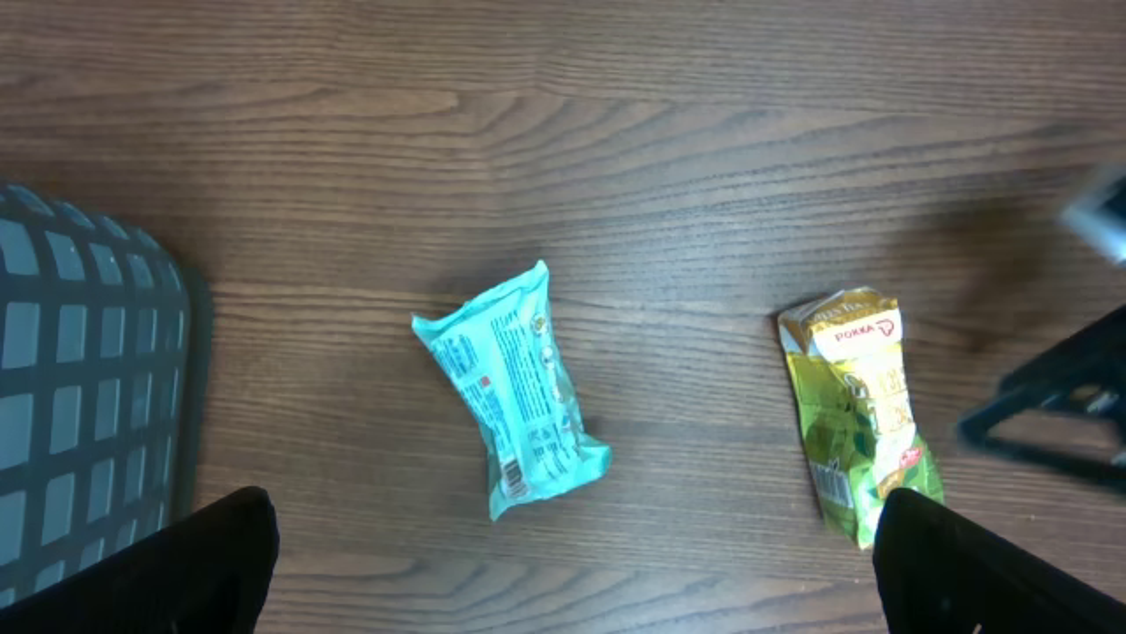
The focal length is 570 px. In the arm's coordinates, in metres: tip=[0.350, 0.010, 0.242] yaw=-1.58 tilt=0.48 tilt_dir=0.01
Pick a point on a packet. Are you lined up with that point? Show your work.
Packet: pixel (489, 344)
Going straight down, the gripper lands at: (567, 388)
Offset right in the image ≈ -0.042 m
Offset up in the image ≈ 0.025 m
Image right, in the arm's axes = (cos(yaw), sin(yaw)) = (cos(-1.58), sin(-1.58)) = (-0.009, -1.000)
Image up, in the arm's axes = (-sin(yaw), cos(yaw)) = (1.000, -0.009)
Move = offset right * image right + offset up * image up = -0.042 * (-0.009, -1.000) + 0.025 * (1.000, -0.009) = (0.025, 0.042) m
Goal = tip + move = (0.350, 0.010) + (0.025, 0.042) = (0.375, 0.052) m
Distance to move = sqrt(0.025^2 + 0.042^2) = 0.049 m
Lined up (within 0.02 m)? 0.049 >= 0.02, so no
